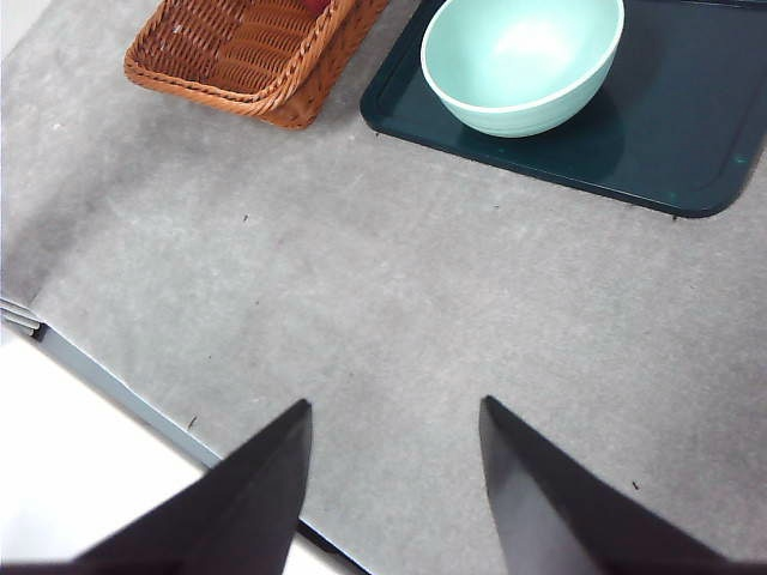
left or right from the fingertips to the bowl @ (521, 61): Right
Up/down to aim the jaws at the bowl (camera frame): Up
